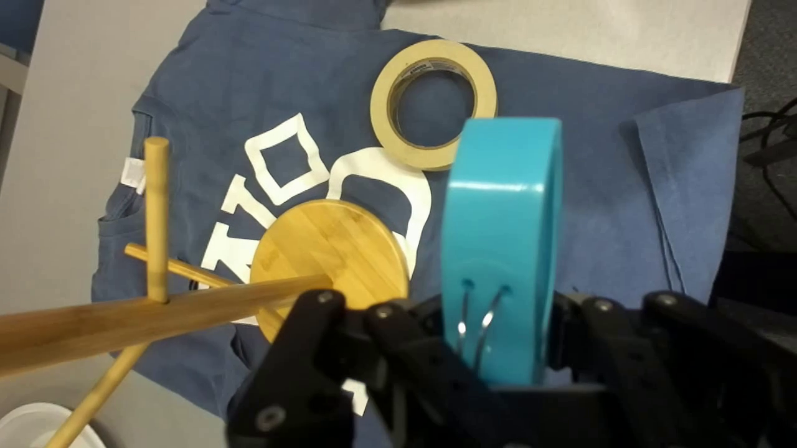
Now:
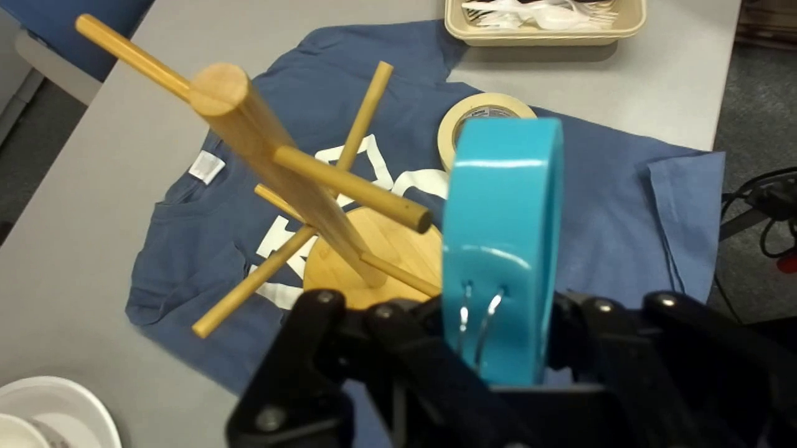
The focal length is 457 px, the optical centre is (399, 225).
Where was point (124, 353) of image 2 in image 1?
[104, 374]
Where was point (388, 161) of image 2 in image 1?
[320, 145]
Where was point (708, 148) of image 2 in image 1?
[727, 75]
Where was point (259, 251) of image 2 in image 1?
[204, 264]
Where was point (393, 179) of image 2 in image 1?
[328, 168]
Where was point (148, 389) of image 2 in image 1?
[130, 408]
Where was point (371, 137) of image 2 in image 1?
[299, 116]
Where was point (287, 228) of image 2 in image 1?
[229, 234]
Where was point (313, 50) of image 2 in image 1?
[223, 8]
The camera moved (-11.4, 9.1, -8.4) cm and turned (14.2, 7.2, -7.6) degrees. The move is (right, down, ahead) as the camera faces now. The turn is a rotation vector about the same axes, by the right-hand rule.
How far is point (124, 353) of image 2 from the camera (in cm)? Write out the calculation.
In image 1: (104, 374)
Lens distortion: small
Corrected for the turn = (104, 374) rotated by (-14.2, -7.2, 7.6) degrees = (-59, 481)
Shift in x = -59 - 124 = -183 px
Pixels from centre = -59 - 399 = -458 px
Depth = (focal length × move right - pixels from centre × move ahead) / shift = (457 × (-11.4) - (-458) × (-8.4)) / (-183) = (-5209.8 - 3847.2) / (-183) = -9057 / (-183) = 49.5 cm
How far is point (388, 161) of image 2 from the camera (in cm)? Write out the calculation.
In image 1: (320, 145)
Lens distortion: small
Corrected for the turn = (320, 145) rotated by (-14.2, -7.2, 7.6) degrees = (265, 245)
Shift in x = 265 - 388 = -123 px
Pixels from centre = 265 - 399 = -134 px
Depth = (focal length × move right - pixels from centre × move ahead) / shift = (457 × (-11.4) - (-134) × (-8.4)) / (-123) = (-5209.8 - 1125.6) / (-123) = -6335.4 / (-123) = 51.5 cm
